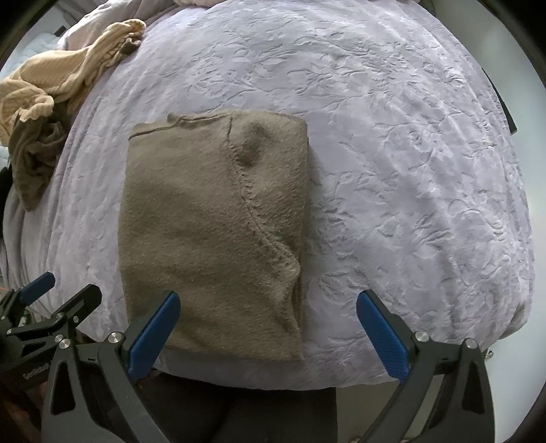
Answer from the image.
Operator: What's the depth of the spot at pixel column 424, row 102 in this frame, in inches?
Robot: Depth: 7.4 in.
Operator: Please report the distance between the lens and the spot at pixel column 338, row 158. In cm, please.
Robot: The spot at pixel column 338, row 158 sits about 20.7 cm away.
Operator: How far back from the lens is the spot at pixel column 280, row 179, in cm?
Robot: Its depth is about 17.2 cm.
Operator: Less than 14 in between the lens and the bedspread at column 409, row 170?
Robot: Yes.
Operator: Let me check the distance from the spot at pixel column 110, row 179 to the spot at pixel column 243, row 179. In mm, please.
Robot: roughly 262 mm
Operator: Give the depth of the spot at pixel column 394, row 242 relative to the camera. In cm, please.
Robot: Estimated at 17.9 cm.
